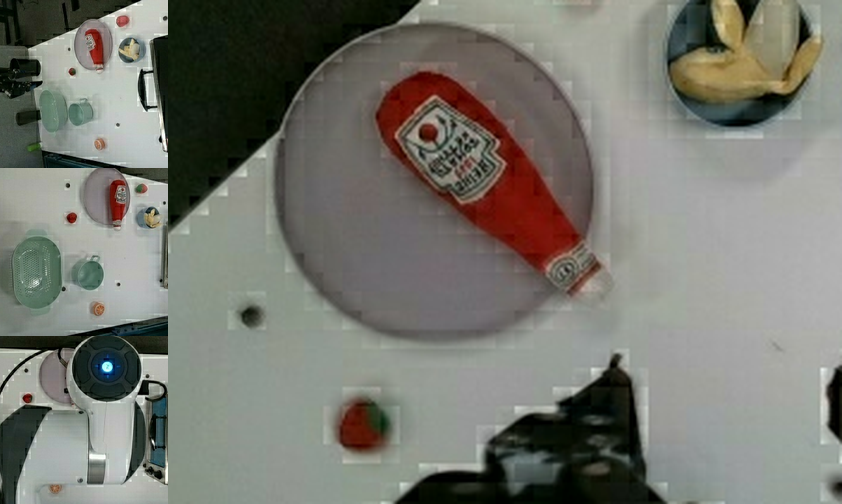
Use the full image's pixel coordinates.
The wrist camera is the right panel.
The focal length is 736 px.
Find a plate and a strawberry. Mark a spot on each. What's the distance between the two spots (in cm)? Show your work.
Plate: pixel (350, 242), depth: about 57.3 cm
Strawberry: pixel (362, 423), depth: about 57.9 cm
Difference in the image plane: about 14.2 cm
Depth difference = 57.9 - 57.3 = 0.6 cm
Straight-line distance = sqrt(difference in the image plane^2 + depth difference^2) = sqrt(14.2^2 + 0.6^2) = 14.2 cm
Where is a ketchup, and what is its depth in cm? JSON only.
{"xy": [486, 185], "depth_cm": 53.7}
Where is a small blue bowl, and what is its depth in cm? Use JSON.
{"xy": [747, 113], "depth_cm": 58.2}
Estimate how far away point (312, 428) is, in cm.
58.0
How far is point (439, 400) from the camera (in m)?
0.589
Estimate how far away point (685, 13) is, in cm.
57.9
